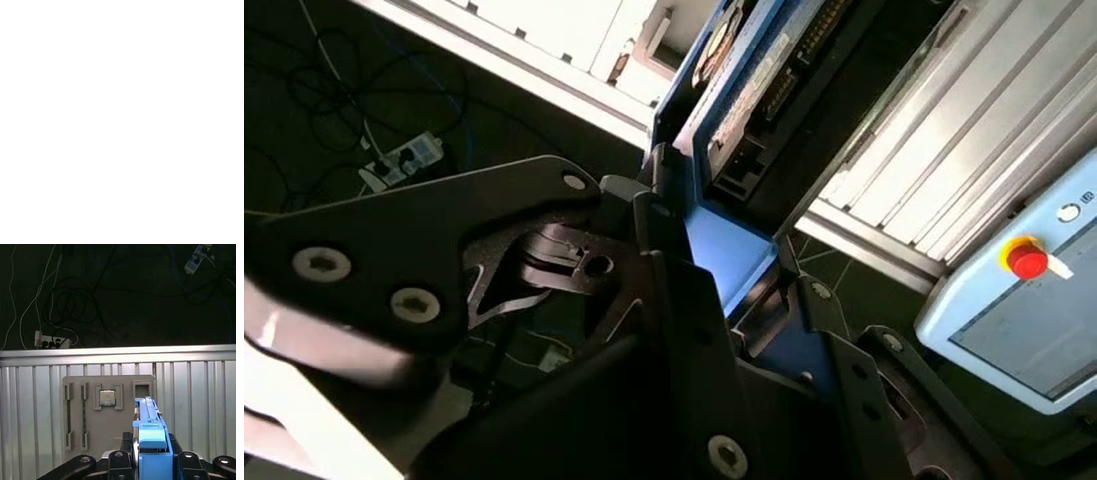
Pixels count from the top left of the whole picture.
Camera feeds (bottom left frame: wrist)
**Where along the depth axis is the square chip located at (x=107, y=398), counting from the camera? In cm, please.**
43 centimeters

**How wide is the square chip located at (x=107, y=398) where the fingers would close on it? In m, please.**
0.03 meters

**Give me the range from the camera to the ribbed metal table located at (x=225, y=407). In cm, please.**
46 centimeters

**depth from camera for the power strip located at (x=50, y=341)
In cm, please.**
128 centimeters

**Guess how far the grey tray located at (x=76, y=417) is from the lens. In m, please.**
0.44 meters

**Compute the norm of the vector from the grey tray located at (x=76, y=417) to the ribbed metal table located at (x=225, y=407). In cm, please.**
35 centimeters

